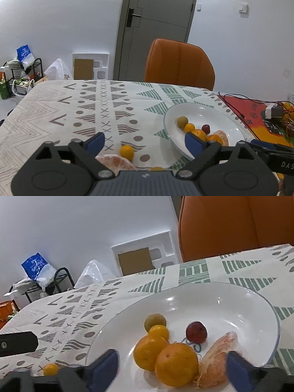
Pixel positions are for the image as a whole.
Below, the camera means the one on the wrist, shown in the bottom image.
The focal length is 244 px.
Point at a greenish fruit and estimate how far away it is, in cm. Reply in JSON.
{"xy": [155, 321], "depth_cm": 30.7}
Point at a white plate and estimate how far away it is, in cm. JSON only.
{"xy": [249, 306], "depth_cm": 26.7}
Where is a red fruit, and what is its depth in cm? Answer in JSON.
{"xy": [197, 332], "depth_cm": 26.8}
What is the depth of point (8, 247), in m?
1.902
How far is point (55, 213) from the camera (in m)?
1.714
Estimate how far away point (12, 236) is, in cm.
184.5
